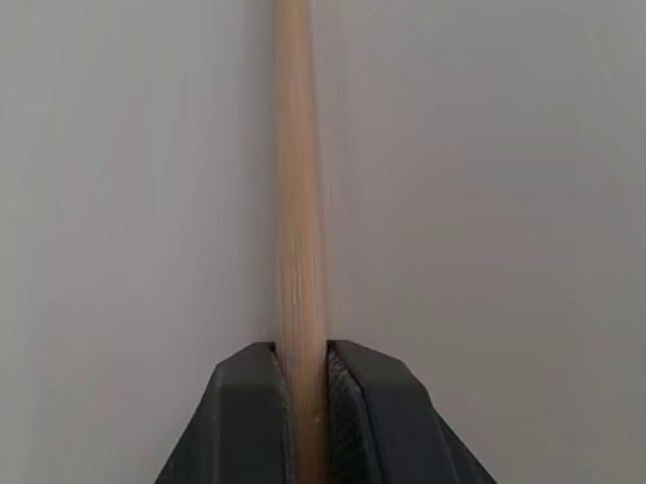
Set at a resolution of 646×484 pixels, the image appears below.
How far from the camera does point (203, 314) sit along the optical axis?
10.8 centimetres

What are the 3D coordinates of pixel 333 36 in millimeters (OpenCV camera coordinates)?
(2, -35, 126)

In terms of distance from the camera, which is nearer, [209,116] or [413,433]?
[413,433]

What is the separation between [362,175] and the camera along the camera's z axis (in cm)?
11.6

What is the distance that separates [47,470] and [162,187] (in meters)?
0.049

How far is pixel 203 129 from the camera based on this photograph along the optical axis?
12.1 cm

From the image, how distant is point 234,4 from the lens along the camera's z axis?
0.131 meters

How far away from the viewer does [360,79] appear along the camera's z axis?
0.123 metres

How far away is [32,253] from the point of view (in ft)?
0.368

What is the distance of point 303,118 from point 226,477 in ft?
0.211

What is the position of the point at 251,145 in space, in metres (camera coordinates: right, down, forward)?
(-0.012, -0.016, 0.120)

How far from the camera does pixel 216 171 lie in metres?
0.118

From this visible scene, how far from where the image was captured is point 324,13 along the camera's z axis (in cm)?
12.8

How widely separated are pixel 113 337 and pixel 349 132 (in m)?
0.051

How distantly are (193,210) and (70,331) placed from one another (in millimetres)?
28

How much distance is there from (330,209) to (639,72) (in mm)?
60

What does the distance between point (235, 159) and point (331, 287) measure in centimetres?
2.8

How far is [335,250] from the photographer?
0.364ft

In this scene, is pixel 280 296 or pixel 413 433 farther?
pixel 280 296

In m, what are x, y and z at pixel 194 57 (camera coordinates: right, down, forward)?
(-0.023, -0.033, 0.126)
